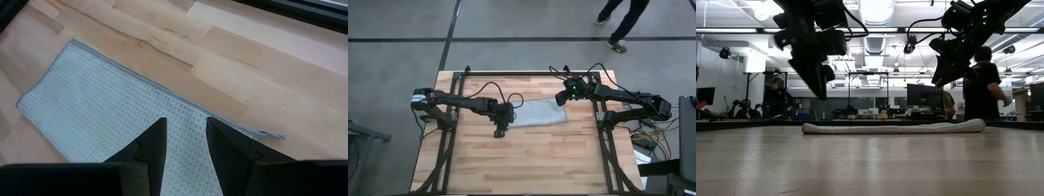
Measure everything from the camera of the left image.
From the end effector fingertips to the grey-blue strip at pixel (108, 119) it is 20.3cm.
